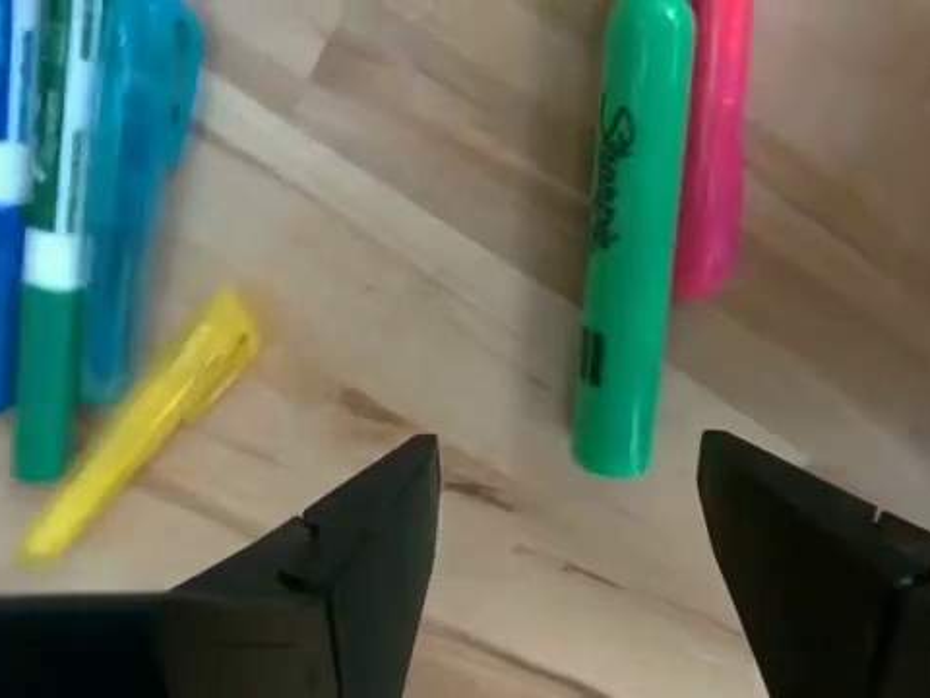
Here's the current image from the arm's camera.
Q: If a tape measure were stretched from the pink marker at pixel (710, 222) to the yellow marker at pixel (188, 379), which way would it unroll in the image, left or right?
A: Left.
Q: If the yellow marker at pixel (188, 379) is struck on the side facing toward the green marker at pixel (650, 47), which way does it get knocked from the camera's view, right or left?
A: Left.
Q: If a crop mistakenly cut the green marker at pixel (650, 47) out of the photo, which half was kept, left or right?
A: Left.
